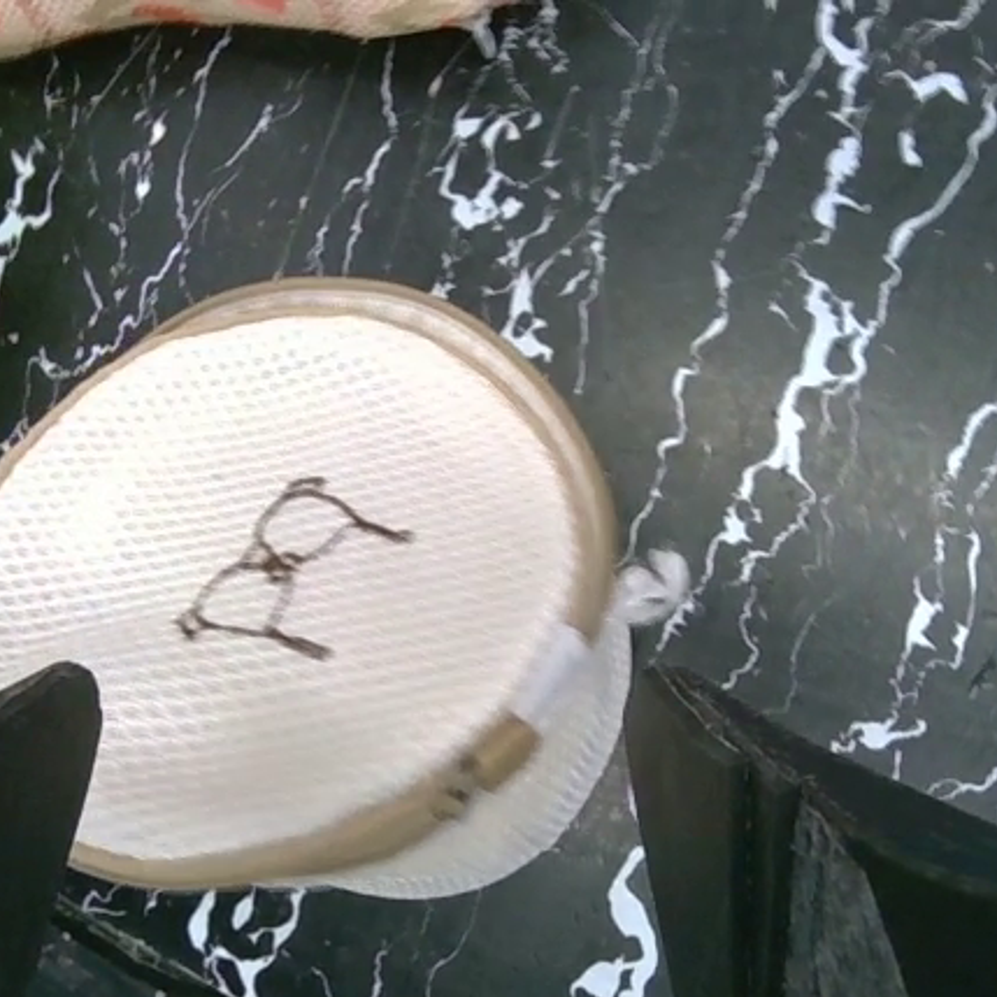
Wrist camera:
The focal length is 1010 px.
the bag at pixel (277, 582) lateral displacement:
23 mm to the left
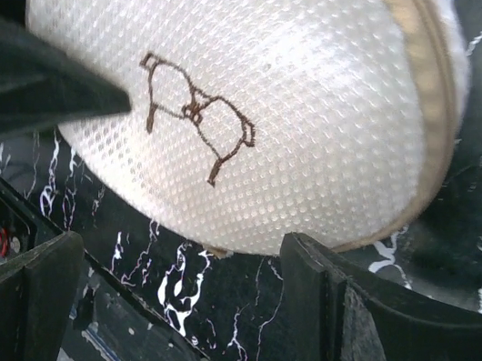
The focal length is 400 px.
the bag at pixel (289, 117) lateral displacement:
38 mm to the right
